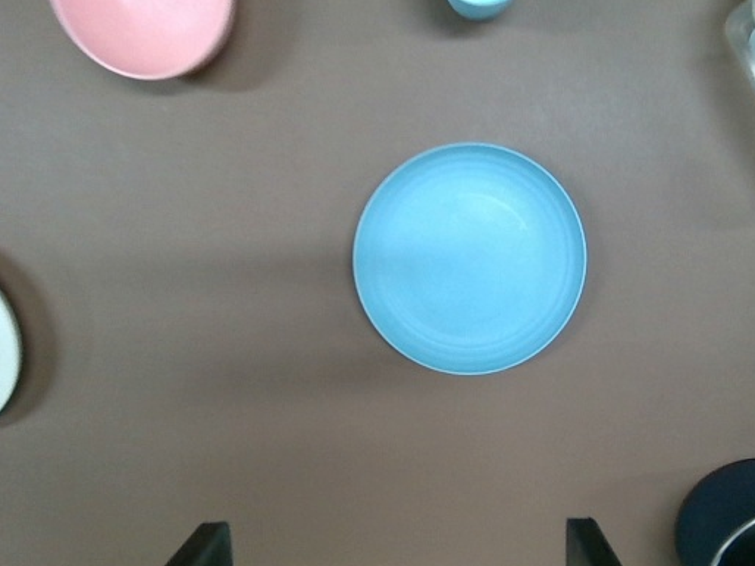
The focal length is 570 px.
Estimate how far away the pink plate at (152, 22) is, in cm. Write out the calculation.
Actual span ≈ 13.1 cm
Opposite edges: (60, 22), (231, 22)
Span in pixels = 231 - 60 = 171 px
Distance from the camera = focal length × actual span / span in pixels = 570 × 13.1 / 171 = 43.7 cm
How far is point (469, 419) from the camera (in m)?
0.54
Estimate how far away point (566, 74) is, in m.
0.47
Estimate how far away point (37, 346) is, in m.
0.54
